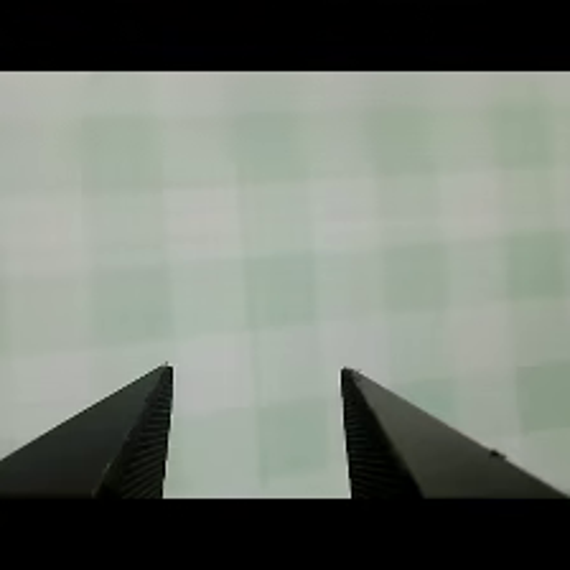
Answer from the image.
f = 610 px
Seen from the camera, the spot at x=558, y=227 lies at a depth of 0.367 metres.
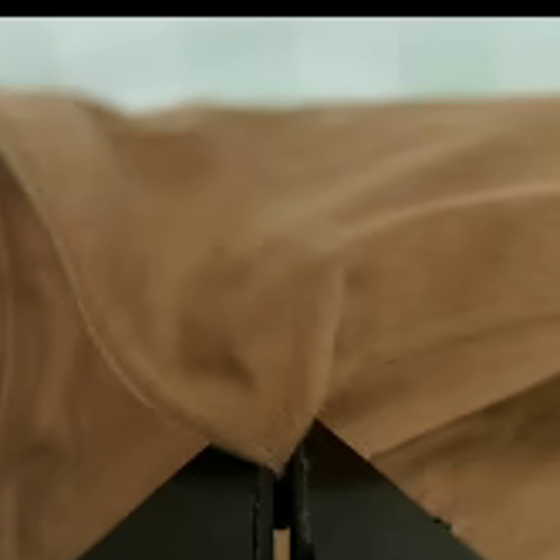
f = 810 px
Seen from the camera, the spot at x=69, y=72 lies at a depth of 0.260 metres.
